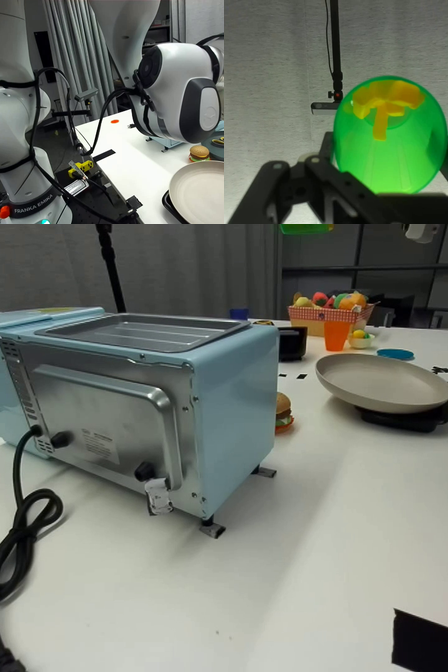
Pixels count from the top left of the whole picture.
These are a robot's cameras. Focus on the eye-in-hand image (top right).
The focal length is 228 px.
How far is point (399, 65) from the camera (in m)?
1.018
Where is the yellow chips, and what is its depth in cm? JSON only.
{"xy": [387, 96], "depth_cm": 16.1}
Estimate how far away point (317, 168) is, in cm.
11.2
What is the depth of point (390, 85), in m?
0.159
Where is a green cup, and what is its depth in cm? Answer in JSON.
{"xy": [393, 161], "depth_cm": 16.8}
